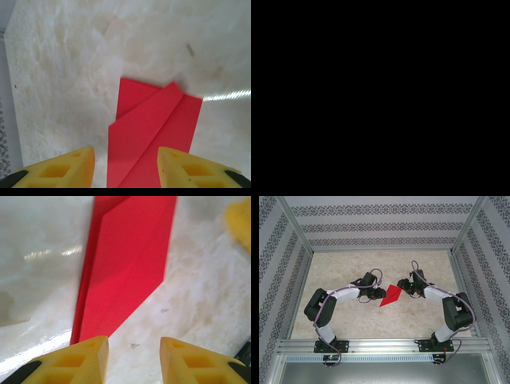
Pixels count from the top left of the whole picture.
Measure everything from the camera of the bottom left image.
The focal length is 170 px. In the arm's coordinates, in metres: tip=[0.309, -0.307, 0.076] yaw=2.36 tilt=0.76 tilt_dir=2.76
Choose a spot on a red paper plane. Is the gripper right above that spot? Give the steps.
Red paper plane: pixel (127, 252)
Spot straight below the gripper: (87, 314)
Offset right in the image ≈ 0.040 m
Offset up in the image ≈ 0.050 m
Image right, in the arm's axes = (cos(yaw), sin(yaw)) = (cos(2.36), sin(2.36)) = (-0.710, 0.704)
Image up, in the arm's axes = (-sin(yaw), cos(yaw)) = (-0.704, -0.710)
Move = offset right × image right + offset up × image up = 0.040 × (-0.710, 0.704) + 0.050 × (-0.704, -0.710) = (-0.064, -0.007) m
Goal = tip + move = (0.309, -0.307) + (-0.064, -0.007) = (0.245, -0.314) m
Distance to move = √((-0.064)² + (-0.007)²) = 0.064 m
Lined up (within 0.02 m)? 0.064 ≥ 0.02, so no
